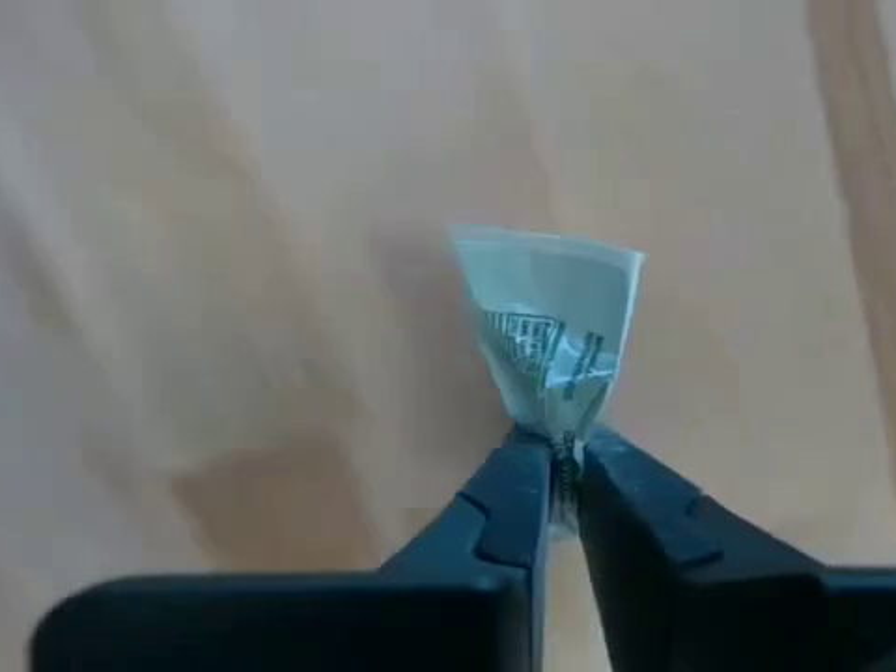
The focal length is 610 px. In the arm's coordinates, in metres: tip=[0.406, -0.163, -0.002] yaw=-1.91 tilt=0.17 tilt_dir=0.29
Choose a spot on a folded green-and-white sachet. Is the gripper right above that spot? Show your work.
Folded green-and-white sachet: at (546, 346)
Where the gripper would land: (564, 432)
Offset right in the image ≈ -0.003 m
Offset up in the image ≈ 0.019 m
Image right, in the arm's axes = (cos(yaw), sin(yaw)) = (cos(-1.91), sin(-1.91)) = (-0.333, -0.943)
Image up, in the arm's axes = (-sin(yaw), cos(yaw)) = (0.943, -0.333)
Move = offset right × image right + offset up × image up = -0.003 × (-0.333, -0.943) + 0.019 × (0.943, -0.333) = (0.019, -0.003) m
New position = tip + move = (0.406, -0.163) + (0.019, -0.003) = (0.425, -0.166) m
Length of the move = √(0.019² + (-0.003)²) = 0.019 m
Lined up (within 0.02 m)? 0.019 < 0.02, so yes
